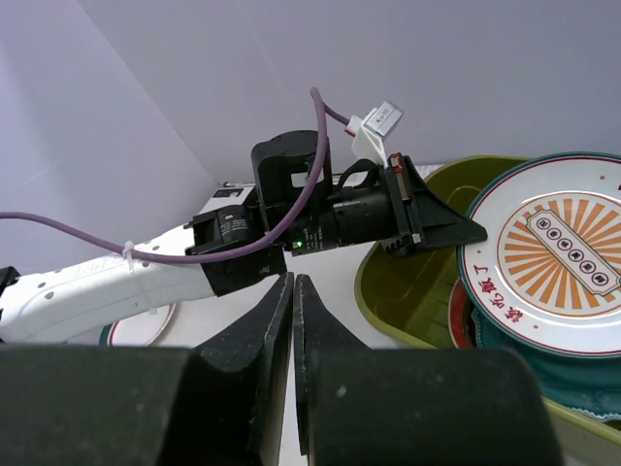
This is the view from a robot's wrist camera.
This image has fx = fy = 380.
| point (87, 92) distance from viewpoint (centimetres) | 84.5 |
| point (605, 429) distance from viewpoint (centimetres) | 25.5 |
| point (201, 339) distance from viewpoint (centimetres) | 8.3 |
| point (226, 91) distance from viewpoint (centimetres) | 86.7 |
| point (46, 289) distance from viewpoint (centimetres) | 33.3 |
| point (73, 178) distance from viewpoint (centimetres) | 83.0 |
